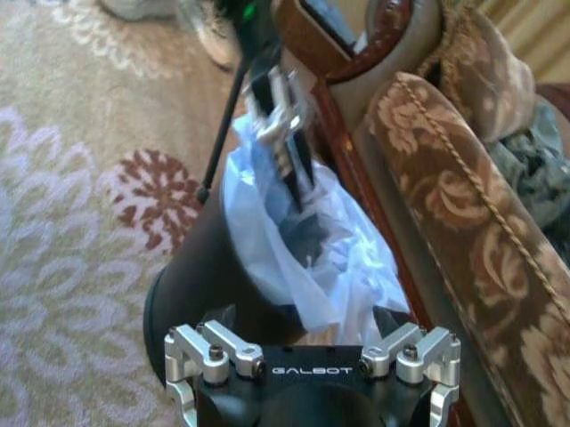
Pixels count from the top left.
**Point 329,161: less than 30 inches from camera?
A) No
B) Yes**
A

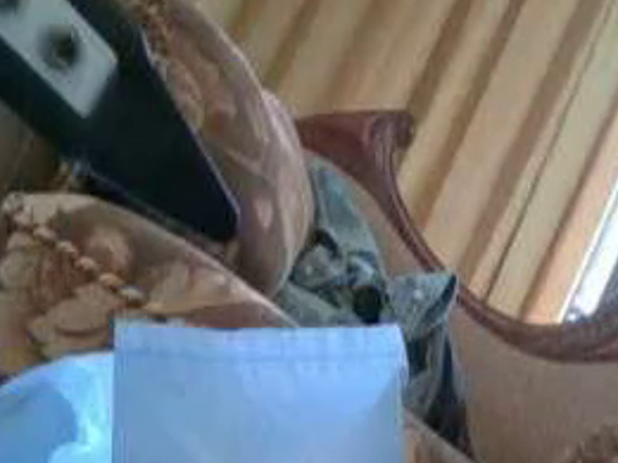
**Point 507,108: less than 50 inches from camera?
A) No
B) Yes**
A

